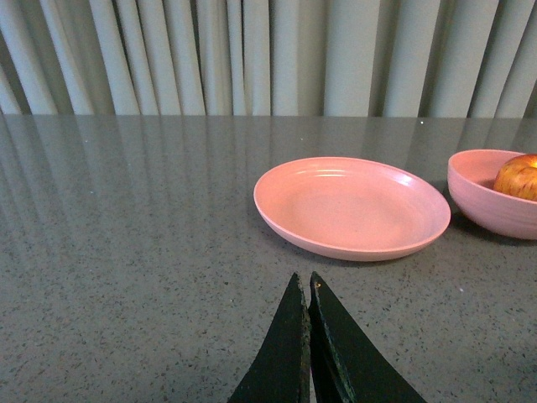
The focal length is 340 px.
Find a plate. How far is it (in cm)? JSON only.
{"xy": [352, 206], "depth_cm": 36.5}
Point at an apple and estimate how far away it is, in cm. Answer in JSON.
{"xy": [518, 175], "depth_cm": 32.1}
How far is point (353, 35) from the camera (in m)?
0.632
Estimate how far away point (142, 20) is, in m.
0.624
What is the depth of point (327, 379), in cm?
7.3
